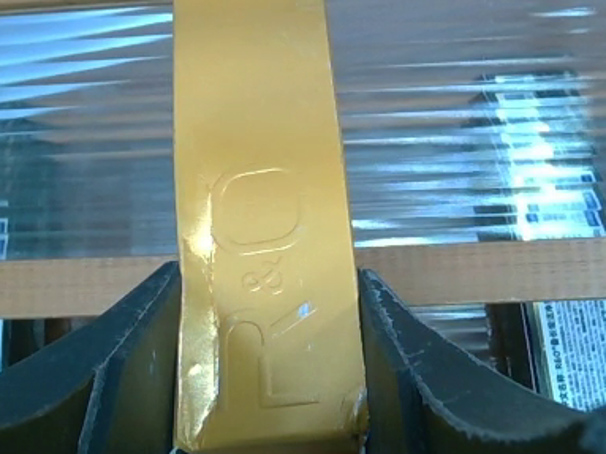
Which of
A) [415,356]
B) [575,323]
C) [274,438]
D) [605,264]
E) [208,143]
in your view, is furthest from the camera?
[575,323]

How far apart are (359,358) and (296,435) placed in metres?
0.019

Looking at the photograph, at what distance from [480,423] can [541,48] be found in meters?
0.203

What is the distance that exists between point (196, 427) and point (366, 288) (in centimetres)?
4.3

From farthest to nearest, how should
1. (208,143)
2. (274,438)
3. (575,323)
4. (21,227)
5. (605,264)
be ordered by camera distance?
(575,323), (21,227), (605,264), (208,143), (274,438)

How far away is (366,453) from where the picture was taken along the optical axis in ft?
0.410

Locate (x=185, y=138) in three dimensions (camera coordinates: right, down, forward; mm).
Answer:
(-28, -21, 144)

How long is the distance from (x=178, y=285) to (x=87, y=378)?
5.1 cm

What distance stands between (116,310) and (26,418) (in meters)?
0.048

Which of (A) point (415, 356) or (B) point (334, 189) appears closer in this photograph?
(A) point (415, 356)

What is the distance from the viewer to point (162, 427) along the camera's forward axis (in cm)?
12.1

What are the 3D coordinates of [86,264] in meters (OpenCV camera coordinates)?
(-0.073, 0.012, 0.208)

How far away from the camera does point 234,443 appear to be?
0.122 m

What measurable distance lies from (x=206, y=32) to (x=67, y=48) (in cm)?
11.8

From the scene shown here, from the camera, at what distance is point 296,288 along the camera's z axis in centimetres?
13.2

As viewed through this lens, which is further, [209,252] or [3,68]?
[3,68]

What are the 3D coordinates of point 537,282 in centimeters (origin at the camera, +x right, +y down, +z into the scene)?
(7.4, 1.7, 19.7)

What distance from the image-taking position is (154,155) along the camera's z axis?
9.17 inches

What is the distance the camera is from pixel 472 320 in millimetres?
342

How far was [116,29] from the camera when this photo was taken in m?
0.243

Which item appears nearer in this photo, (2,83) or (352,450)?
(352,450)

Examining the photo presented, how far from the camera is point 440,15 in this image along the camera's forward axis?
9.19 inches

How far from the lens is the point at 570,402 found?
27.4 cm
